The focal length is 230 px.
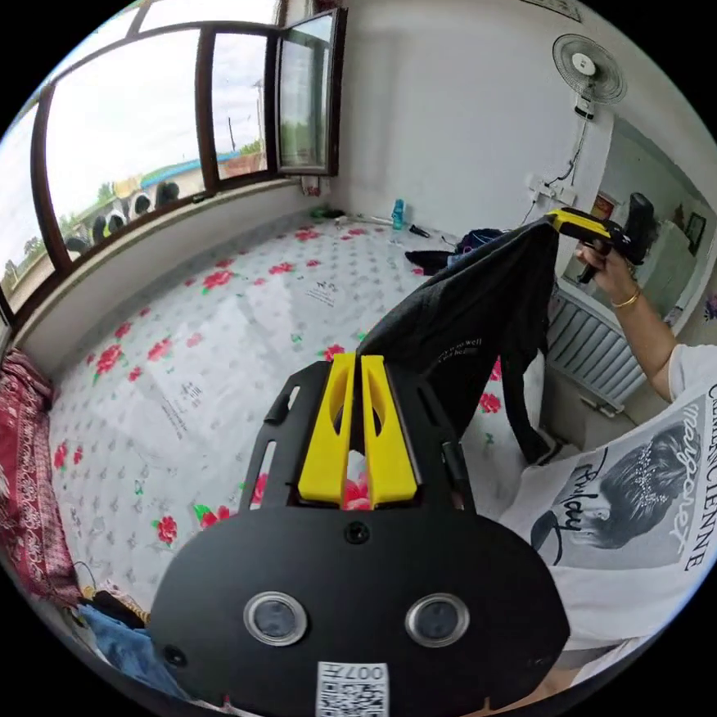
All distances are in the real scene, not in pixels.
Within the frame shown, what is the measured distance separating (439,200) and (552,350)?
1.47 metres

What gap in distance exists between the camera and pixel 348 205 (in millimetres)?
1790

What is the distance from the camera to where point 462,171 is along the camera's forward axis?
1.14 m

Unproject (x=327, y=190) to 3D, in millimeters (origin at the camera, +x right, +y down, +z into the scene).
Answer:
(-264, -1390, 1599)

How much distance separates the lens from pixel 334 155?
123.0cm

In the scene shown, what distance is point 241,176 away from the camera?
131.9 cm

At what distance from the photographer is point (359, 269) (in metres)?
1.18

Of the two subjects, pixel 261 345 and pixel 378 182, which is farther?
pixel 378 182

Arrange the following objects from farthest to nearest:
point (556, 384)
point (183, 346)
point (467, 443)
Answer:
point (556, 384), point (183, 346), point (467, 443)

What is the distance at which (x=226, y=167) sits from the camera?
3.911ft

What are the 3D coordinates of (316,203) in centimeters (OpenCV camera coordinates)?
(-39.7, -142.2, 181.5)

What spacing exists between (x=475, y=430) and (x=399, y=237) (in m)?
1.44

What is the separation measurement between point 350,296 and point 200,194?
140.2 centimetres

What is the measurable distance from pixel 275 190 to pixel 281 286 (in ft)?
3.38

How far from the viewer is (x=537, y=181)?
0.88m

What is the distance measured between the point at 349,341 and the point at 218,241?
132.9 cm

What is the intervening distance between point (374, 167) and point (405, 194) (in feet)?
1.10

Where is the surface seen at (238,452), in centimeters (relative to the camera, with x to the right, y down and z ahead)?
(-33.0, 25.7, 55.5)

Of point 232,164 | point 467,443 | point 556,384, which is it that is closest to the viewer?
point 467,443

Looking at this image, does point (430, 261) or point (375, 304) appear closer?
point (375, 304)

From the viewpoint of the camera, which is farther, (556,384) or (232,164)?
(232,164)

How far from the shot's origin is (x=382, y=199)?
1.59 m

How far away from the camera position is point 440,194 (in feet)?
4.39
